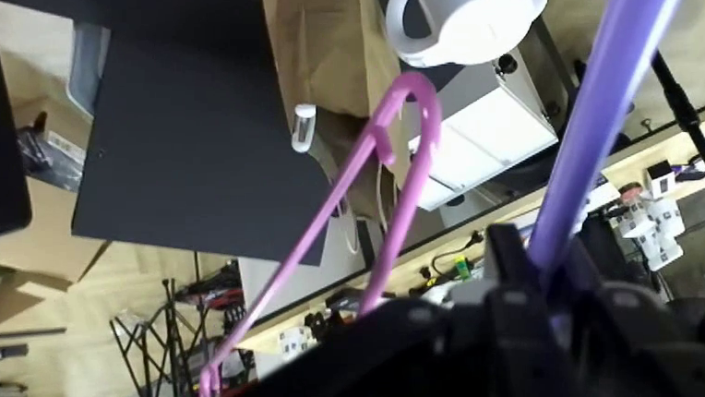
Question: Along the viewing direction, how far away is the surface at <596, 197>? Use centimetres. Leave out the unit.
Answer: 196.8

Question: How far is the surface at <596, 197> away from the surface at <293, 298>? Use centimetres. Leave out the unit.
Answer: 137.5

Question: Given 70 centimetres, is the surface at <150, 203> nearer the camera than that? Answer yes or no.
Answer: No

